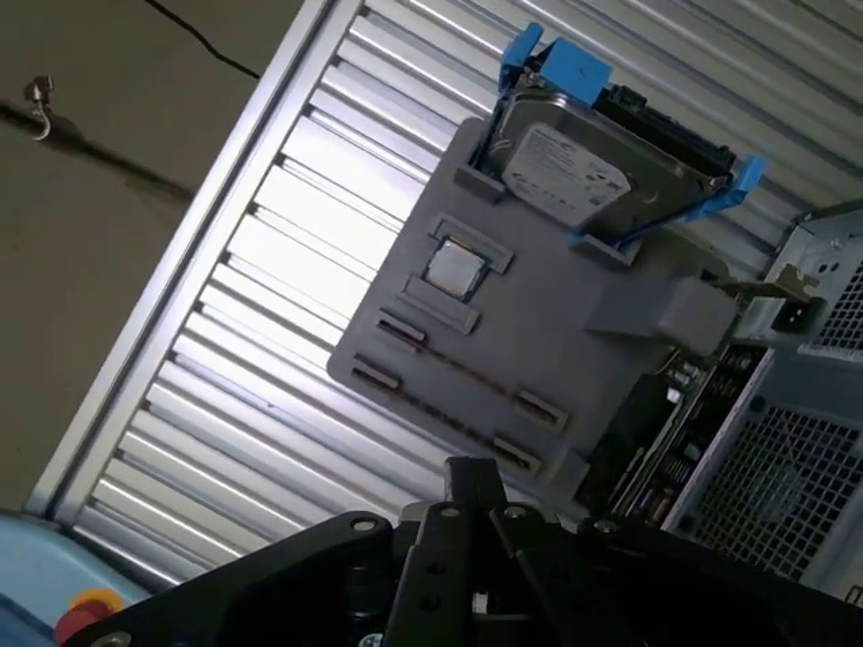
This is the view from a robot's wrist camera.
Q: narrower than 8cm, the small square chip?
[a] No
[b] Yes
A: b
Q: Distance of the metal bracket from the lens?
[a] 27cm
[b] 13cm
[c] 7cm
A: a
